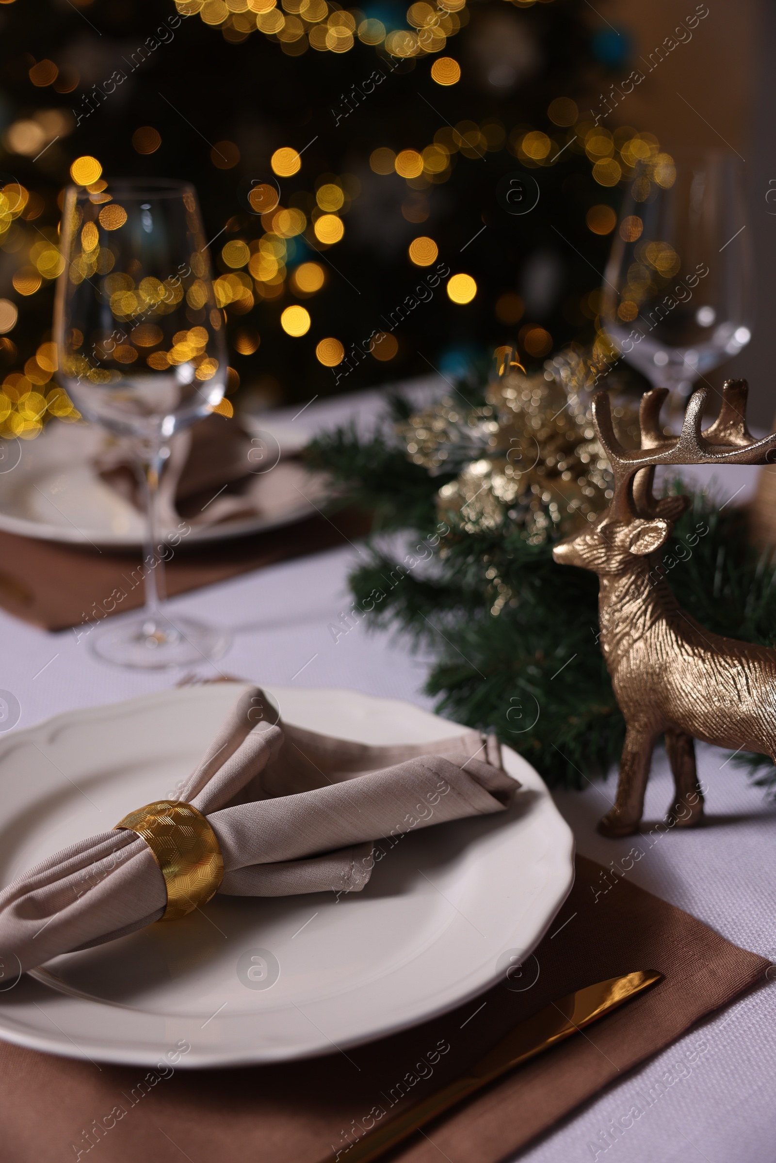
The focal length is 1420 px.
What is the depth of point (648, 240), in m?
0.88
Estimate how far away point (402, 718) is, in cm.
65.5
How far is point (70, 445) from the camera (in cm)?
96.6
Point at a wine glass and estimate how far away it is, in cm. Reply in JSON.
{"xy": [142, 363], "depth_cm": 74.3}
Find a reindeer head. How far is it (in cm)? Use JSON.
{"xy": [637, 477], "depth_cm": 59.6}
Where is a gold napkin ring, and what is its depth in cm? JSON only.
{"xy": [179, 852], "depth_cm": 53.6}
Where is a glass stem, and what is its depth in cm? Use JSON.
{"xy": [153, 532], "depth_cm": 80.3}
